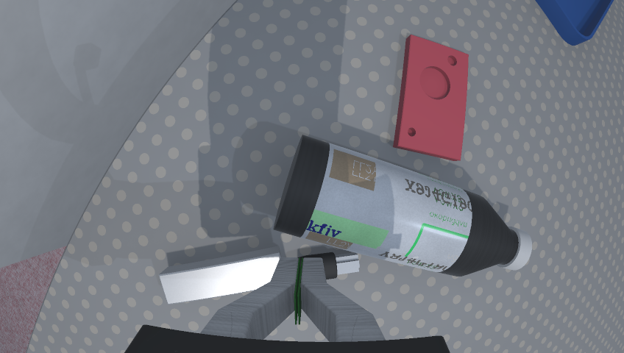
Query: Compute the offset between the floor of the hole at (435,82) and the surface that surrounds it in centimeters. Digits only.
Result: 0.4
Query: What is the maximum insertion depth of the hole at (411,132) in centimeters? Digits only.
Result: 0.5
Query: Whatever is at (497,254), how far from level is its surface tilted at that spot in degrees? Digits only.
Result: 29
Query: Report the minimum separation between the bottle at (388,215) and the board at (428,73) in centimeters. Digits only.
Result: 2.0
